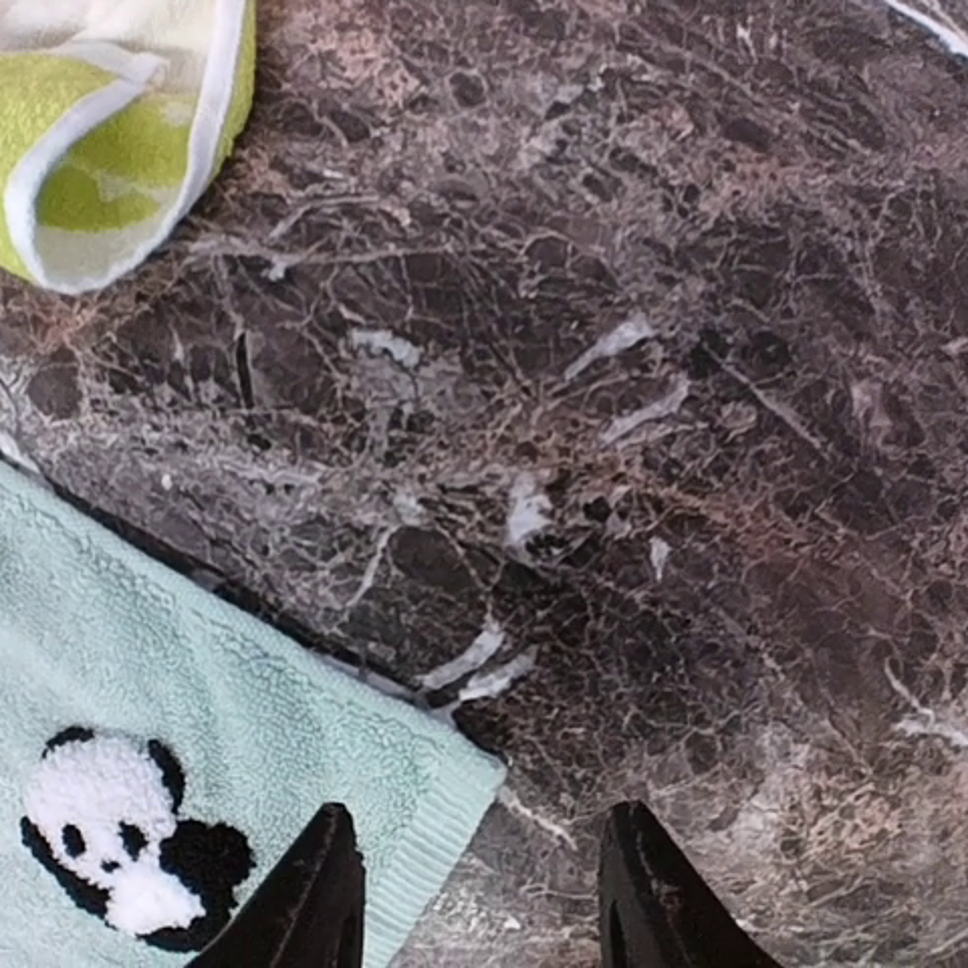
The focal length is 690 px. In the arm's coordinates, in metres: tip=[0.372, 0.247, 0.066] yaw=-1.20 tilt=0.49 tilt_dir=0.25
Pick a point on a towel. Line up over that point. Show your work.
Towel: pixel (29, 654)
Where the gripper would land: (467, 733)
Gap right in the picture ≈ -0.106 m
Gap up in the picture ≈ 0.013 m
Picture right, in the arm's axes = (cos(yaw), sin(yaw)) = (cos(-1.20), sin(-1.20)) = (0.362, -0.932)
Picture up, in the arm's axes = (-sin(yaw), cos(yaw)) = (0.932, 0.362)
Move = gap right * picture right + gap up * picture up = -0.106 * (0.362, -0.932) + 0.013 * (0.932, 0.362) = (-0.026, 0.103) m
New position = tip + move = (0.372, 0.247) + (-0.026, 0.103) = (0.346, 0.350) m
Length of the move = sqrt((-0.026)^2 + 0.103^2) = 0.106 m
Lined up already (within 0.02 m)? 0.106 >= 0.02, so no
